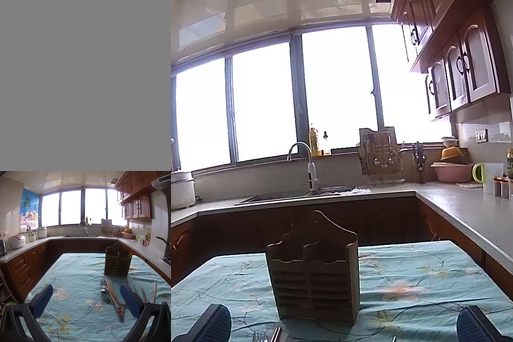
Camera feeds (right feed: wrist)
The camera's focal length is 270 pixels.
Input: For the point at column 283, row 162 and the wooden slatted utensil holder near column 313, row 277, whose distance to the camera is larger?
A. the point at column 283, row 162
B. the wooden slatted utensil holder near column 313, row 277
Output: A
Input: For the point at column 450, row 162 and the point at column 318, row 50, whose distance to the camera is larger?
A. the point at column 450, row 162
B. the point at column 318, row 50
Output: B
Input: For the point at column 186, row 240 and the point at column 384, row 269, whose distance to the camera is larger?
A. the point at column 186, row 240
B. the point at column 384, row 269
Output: A
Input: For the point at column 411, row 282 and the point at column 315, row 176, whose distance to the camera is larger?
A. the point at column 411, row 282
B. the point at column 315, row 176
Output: B
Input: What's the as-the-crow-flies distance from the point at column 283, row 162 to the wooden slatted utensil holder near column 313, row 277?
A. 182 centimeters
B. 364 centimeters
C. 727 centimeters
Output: A
